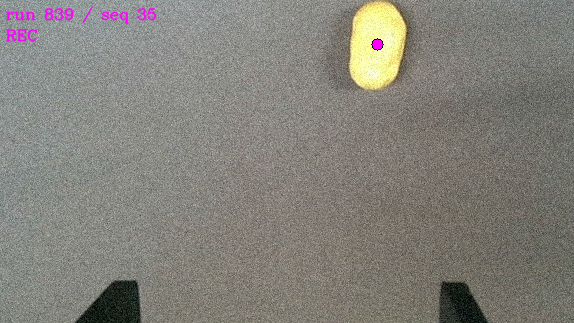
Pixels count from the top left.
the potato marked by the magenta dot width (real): 6 cm
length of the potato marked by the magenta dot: 9 cm
